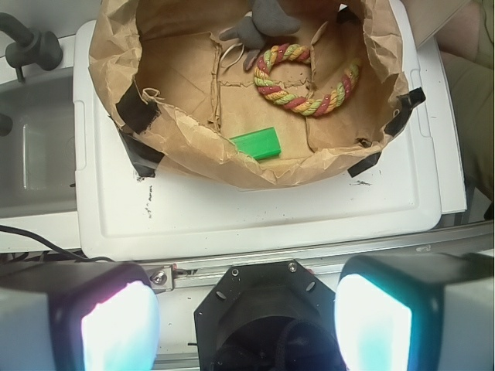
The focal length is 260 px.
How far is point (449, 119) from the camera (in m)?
0.29
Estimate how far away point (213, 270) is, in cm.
28.2
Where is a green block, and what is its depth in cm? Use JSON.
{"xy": [257, 144], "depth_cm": 27.5}
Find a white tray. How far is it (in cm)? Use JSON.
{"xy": [232, 217], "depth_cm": 28.4}
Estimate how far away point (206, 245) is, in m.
0.28
